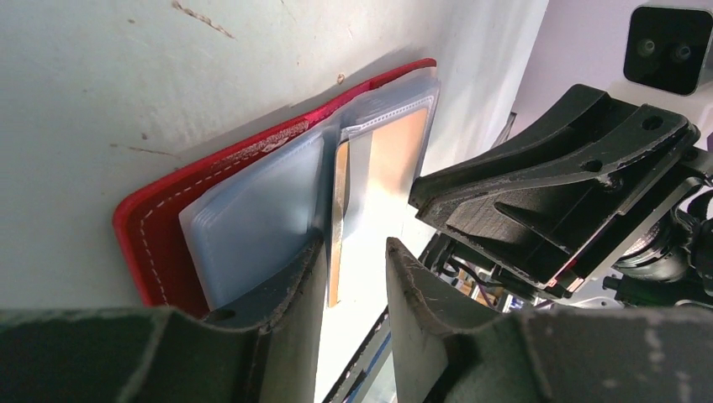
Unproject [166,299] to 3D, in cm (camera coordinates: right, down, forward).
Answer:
(-4.8, 2.4, 9.0)

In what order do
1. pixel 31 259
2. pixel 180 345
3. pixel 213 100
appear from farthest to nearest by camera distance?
1. pixel 213 100
2. pixel 31 259
3. pixel 180 345

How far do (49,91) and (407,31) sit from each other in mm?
133

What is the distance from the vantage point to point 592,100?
192 millimetres

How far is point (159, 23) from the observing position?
6.5 centimetres

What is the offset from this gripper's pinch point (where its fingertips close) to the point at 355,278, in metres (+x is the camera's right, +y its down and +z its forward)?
(0.000, 0.023, 0.047)

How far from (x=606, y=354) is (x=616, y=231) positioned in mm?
189

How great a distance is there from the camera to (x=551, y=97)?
0.634m

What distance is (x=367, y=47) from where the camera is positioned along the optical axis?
0.131m

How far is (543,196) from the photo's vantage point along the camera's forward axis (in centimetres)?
17.8

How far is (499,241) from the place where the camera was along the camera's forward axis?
0.612 feet

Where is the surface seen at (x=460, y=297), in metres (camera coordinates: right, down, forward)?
(0.024, 0.022, 0.085)

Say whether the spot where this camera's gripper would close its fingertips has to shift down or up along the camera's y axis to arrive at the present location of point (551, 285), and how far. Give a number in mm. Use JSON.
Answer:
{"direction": "down", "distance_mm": 26}

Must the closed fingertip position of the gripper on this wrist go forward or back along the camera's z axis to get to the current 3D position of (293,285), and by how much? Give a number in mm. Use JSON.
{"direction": "back", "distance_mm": 56}

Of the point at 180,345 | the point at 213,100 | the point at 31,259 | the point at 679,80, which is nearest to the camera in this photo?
the point at 180,345

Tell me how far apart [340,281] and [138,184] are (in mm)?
121

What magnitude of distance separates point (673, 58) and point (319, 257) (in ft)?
0.673

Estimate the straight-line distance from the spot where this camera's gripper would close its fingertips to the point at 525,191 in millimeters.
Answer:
89

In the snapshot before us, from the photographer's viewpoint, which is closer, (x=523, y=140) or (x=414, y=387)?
(x=414, y=387)

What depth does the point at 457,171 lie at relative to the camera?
0.182 m

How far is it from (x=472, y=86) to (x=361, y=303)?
0.649 feet

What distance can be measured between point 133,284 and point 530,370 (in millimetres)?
84

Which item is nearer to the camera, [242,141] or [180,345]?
[180,345]

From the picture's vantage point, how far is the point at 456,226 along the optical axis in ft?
0.570

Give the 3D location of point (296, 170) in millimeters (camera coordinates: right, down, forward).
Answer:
(-19, -10, 113)

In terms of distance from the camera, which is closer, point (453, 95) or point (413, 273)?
point (413, 273)

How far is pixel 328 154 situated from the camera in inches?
4.96
